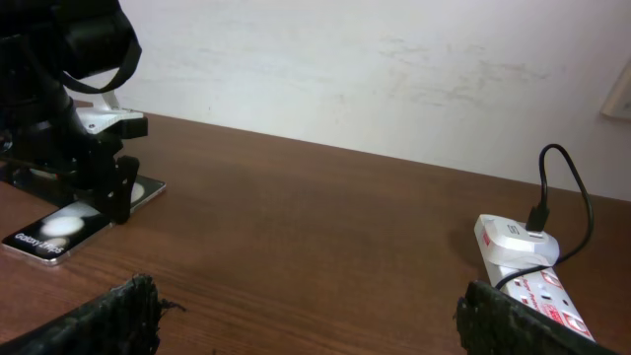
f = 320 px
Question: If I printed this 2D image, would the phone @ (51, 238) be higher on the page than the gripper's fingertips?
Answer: yes

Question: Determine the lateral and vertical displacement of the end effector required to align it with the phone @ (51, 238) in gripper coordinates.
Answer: 0.278 metres to the left, 0.128 metres down

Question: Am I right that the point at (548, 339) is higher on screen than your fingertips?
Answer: no

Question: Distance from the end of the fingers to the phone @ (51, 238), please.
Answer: 0.368 metres

